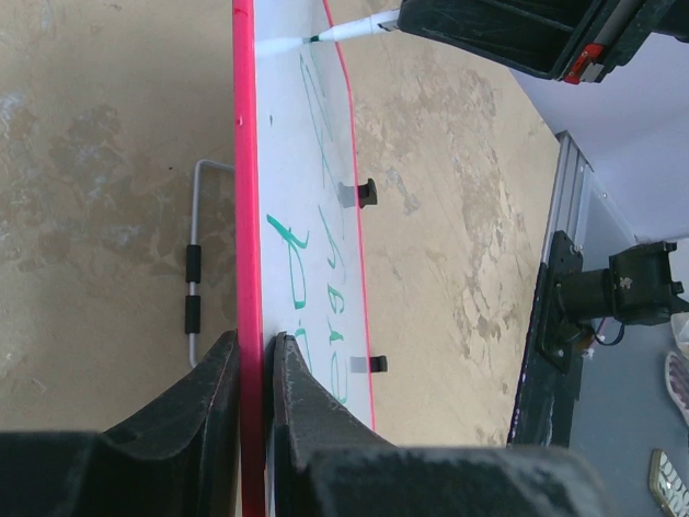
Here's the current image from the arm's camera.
<question>To tap the marker located at (378,22) on the edge nearest to the gripper, which edge should the gripper aim for, left or right as seen by the camera?</question>
<answer>left</answer>
<question>Turn this photo upside down. Is the gripper then to the right or left of the marker located at (378,22)?</question>
<answer>right</answer>
